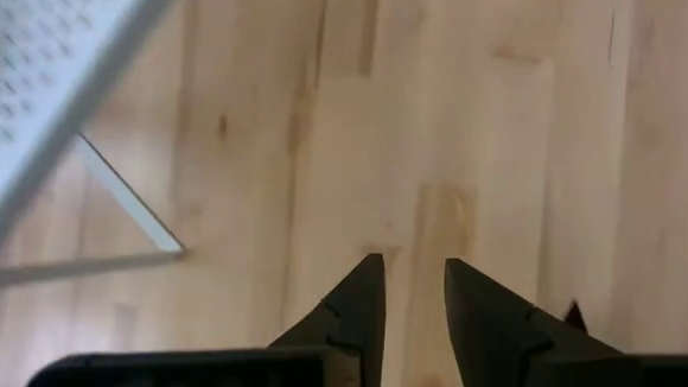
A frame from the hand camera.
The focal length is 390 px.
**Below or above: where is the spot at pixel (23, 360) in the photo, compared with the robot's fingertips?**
In the photo, the spot at pixel (23, 360) is below the robot's fingertips.

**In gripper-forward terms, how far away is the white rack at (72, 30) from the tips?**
I'd say 3.9 in.

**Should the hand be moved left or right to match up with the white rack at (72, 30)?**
I'm going with left.

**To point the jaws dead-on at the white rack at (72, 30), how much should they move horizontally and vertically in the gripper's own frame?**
Go 6.1 in left and 2.8 in up.

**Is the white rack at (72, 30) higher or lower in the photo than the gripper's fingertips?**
The white rack at (72, 30) is higher in the photo.

